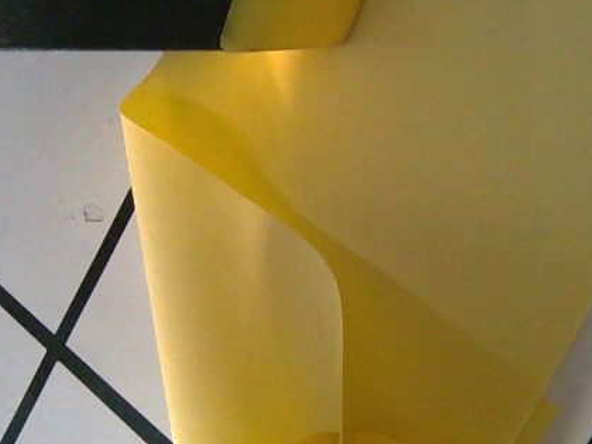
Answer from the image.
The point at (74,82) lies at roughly 14 centimeters from the camera.
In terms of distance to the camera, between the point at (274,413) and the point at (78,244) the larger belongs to the point at (78,244).
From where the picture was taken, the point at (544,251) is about 8 centimeters away.
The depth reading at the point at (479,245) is 9 centimeters.
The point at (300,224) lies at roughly 10 centimeters from the camera.
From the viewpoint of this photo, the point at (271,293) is 10 centimeters away.
